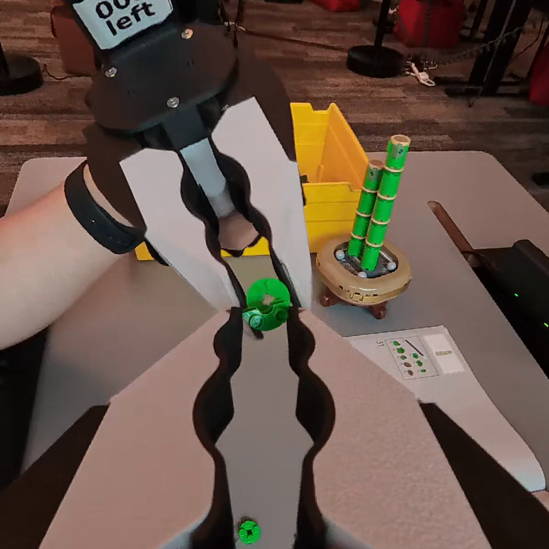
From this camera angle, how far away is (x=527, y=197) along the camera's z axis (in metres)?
0.76

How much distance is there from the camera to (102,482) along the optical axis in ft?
0.24

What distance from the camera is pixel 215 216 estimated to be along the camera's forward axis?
258mm

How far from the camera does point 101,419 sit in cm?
8.8

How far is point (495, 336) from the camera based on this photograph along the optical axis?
0.51 meters

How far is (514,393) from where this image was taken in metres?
0.45

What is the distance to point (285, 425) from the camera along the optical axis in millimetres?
398

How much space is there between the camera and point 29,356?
415mm

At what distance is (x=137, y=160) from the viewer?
0.21 metres
